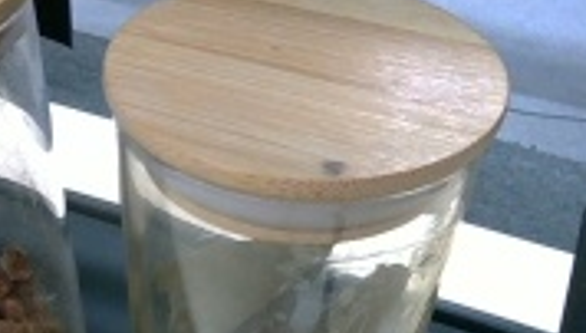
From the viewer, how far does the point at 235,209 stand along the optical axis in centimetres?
10.8

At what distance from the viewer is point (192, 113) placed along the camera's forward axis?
11.0 centimetres

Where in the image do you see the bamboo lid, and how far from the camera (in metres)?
(307, 84), 0.118 metres

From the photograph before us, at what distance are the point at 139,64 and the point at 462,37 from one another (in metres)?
0.057

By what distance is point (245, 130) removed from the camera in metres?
0.108

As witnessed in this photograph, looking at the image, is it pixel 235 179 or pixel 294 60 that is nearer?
pixel 235 179

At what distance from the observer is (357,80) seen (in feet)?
0.396

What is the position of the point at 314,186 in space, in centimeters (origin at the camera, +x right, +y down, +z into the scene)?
(0.3, 0.3, 10.1)

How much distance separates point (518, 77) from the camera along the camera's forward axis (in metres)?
1.769

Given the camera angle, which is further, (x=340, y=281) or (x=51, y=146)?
(x=51, y=146)

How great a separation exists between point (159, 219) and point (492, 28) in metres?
1.947

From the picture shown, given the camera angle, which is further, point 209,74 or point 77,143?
point 77,143

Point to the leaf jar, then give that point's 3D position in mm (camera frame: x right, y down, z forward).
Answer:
(304, 281), at (1, 19, 118)

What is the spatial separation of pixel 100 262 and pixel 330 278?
0.652ft

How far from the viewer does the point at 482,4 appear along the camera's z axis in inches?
81.05

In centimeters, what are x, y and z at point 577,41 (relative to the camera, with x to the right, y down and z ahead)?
(69.5, -31.1, 193.6)

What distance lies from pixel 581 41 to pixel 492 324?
5.927 feet

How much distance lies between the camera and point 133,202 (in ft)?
0.410

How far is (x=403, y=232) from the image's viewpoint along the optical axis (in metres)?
0.117
